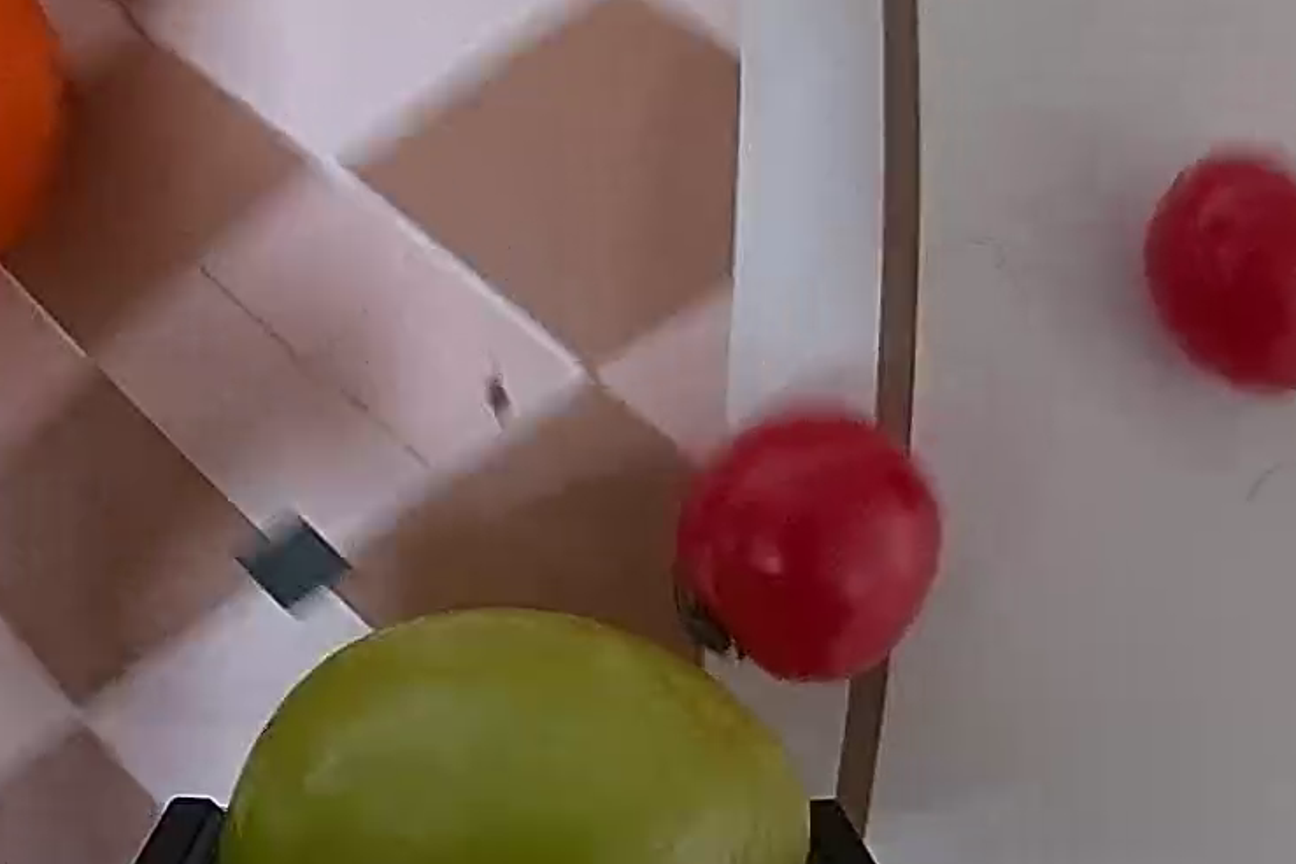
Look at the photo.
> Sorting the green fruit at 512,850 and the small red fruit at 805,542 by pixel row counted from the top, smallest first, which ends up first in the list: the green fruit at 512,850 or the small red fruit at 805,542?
the small red fruit
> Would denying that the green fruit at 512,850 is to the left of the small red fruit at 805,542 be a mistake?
yes
